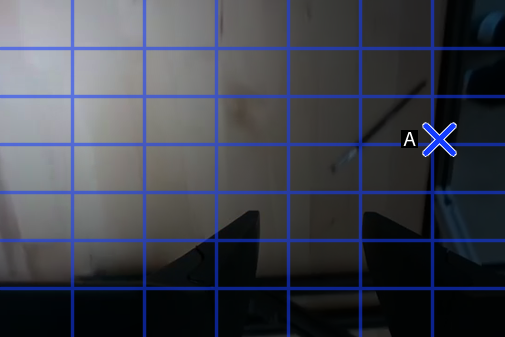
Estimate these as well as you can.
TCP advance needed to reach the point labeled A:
24.4cm
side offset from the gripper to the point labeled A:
17.0cm to the right
